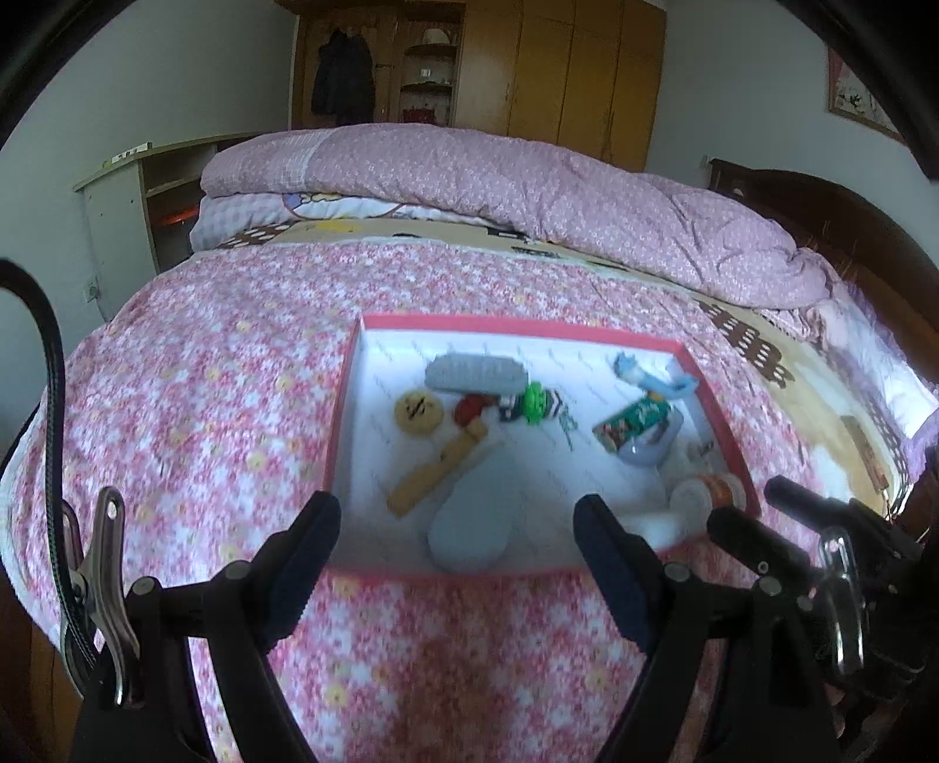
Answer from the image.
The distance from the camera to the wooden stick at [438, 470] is 0.20 metres.
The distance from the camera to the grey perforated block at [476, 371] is 0.24 metres.
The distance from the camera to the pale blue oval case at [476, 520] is 0.18 metres.
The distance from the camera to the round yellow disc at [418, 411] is 0.22 metres.
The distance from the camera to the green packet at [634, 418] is 0.24 metres.
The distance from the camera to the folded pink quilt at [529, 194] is 0.61 metres.
